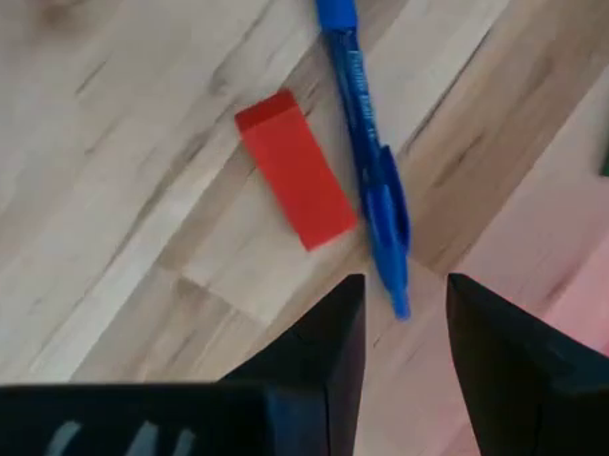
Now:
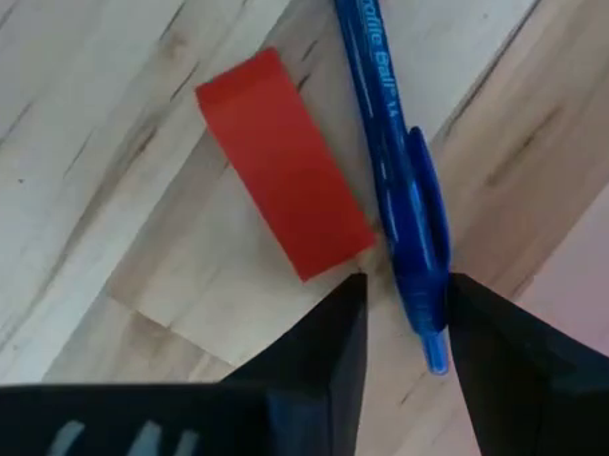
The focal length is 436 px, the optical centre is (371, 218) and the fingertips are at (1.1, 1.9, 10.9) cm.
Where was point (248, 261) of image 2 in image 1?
[267, 237]
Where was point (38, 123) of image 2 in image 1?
[117, 138]
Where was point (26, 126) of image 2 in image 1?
[110, 140]
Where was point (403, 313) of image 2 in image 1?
[377, 275]
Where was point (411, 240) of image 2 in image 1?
[384, 225]
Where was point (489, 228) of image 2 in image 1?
[436, 215]
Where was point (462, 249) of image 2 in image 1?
[417, 229]
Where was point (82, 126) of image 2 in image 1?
[149, 141]
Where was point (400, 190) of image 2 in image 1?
[377, 191]
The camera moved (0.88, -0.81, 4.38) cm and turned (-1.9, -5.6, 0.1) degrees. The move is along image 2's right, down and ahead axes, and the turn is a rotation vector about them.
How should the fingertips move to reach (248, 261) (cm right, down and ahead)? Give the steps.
In image 1: (267, 237)
Lens distortion: small
Corrected for the turn = (267, 237) rotated by (1.9, 5.6, -0.1) degrees = (311, 222)
Parallax in x = 311 − 248 = 63 px
Pixels from centre = 311 − 371 = -60 px
Depth = (focal length × move right − pixels from centre × move ahead) ÷ parallax = (436 × 0.88 − (-60) × 4.38) ÷ 63 = (383.68 − (-262.8)) ÷ 63 = 646.48 ÷ 63 = 10.3 cm
Right of the camera = (x − centre x) × depth ÷ focal length = (248 − 371) × 10.3 ÷ 436 = -2.9 cm
Down from the camera = (y − centre y) × depth ÷ focal length = (261 − 218) × 10.3 ÷ 436 = 1.0 cm
Offset = (right, down, depth) − fingertips = (-2.9, 1.0, 10.3) − (1.1, 1.9, 10.9) = (-4.0, -0.9, -0.6) cm
Between the fingers? maybe
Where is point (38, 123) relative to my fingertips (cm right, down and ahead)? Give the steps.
In image 1: (117, 138)
Lens distortion: small
Corrected for the turn = (117, 138) rotated by (1.9, 5.6, -0.1) degrees = (170, 128)
Parallax in x = 170 − 38 = 132 px
Pixels from centre = 170 − 371 = -201 px
Depth = (focal length × move right − pixels from centre × move ahead) ÷ parallax = (436 × 0.88 − (-201) × 4.38) ÷ 132 = (383.68 − (-880.38)) ÷ 132 = 1264.06 ÷ 132 = 9.6 cm
Right of the camera = (x − centre x) × depth ÷ focal length = (38 − 371) × 9.6 ÷ 436 = -7.3 cm
Down from the camera = (y − centre y) × depth ÷ focal length = (123 − 218) × 9.6 ÷ 436 = -2.1 cm
Offset = (right, down, depth) − fingertips = (-7.3, -2.1, 9.6) − (1.1, 1.9, 10.9) = (-8.4, -4.0, -1.3) cm
Between the fingers? no
